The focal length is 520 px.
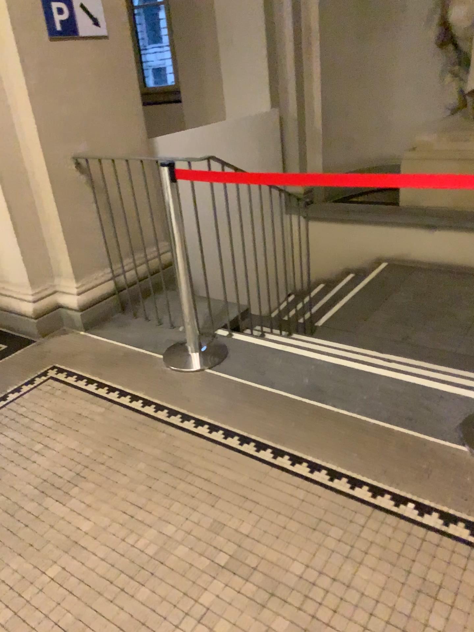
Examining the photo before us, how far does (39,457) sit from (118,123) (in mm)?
2106

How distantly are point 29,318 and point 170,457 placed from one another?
1.57 metres

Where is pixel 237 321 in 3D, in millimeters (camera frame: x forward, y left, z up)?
(3242, -7, -74)

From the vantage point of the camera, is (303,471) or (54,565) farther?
(303,471)

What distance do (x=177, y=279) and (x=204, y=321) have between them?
22.2 inches

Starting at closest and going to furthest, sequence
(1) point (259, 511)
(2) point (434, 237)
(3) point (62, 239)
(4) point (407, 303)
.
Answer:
1. (1) point (259, 511)
2. (3) point (62, 239)
3. (4) point (407, 303)
4. (2) point (434, 237)

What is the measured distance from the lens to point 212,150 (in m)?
4.33

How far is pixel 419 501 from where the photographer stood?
5.66 feet

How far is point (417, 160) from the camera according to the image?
16.0 ft

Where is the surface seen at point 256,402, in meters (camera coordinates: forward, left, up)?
(2.36, -0.09, -0.42)

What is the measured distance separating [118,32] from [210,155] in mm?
1323

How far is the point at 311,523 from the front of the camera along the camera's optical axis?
1703 mm

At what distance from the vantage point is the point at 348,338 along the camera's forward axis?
3.71 metres

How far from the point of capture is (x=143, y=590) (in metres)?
1.54

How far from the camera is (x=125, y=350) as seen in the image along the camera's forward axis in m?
2.93

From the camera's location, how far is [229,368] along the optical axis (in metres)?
2.63

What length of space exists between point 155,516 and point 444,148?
13.6 feet

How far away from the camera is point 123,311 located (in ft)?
11.2

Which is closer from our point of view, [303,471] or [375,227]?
[303,471]

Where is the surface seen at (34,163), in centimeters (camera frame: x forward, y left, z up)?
(295, 114, 83)

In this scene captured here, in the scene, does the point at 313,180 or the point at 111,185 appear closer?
the point at 313,180

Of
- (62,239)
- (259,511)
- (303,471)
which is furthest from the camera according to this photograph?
(62,239)

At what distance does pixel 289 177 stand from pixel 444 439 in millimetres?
1194
